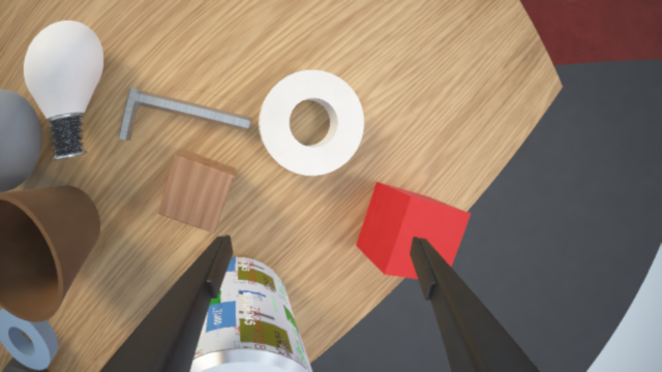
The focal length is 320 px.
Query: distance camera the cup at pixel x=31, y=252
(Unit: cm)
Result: The depth is 14.3 cm.
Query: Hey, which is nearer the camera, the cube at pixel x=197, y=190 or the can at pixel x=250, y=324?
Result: The can is closest.
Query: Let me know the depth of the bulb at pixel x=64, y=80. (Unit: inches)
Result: Roughly 4.8 in from the viewpoint.
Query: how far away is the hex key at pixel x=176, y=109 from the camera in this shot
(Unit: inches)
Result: About 7.1 in.
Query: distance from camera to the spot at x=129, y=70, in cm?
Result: 17.3 cm.
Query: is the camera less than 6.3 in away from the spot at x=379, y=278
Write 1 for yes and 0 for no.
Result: 0
